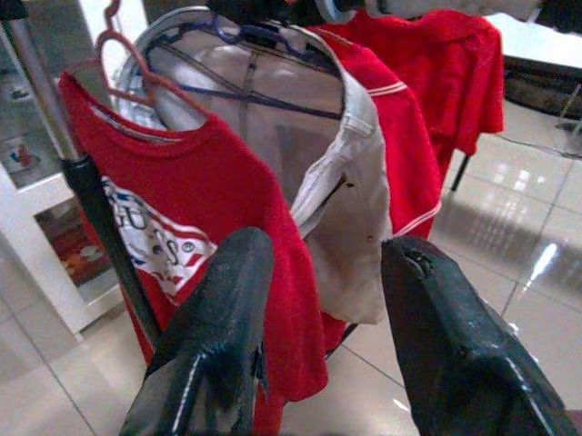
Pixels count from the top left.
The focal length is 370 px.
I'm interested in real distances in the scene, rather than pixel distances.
As the crow flies, point (141, 250) to point (101, 232) is 9.4 cm.
Point (92, 253) appears at a camera distance of 105.5 cm.
Point (4, 203) has a depth from the camera of 75.7 cm.
Of point (29, 224) and point (301, 105), the camera is closer to point (301, 105).
The distance between the lens and point (306, 125) is 45.1 cm.
In the real scene, point (306, 125) and point (29, 224) are separated by 70.4 cm, point to point.
Comparing point (141, 250) with point (101, 232), the object at greater depth is point (141, 250).
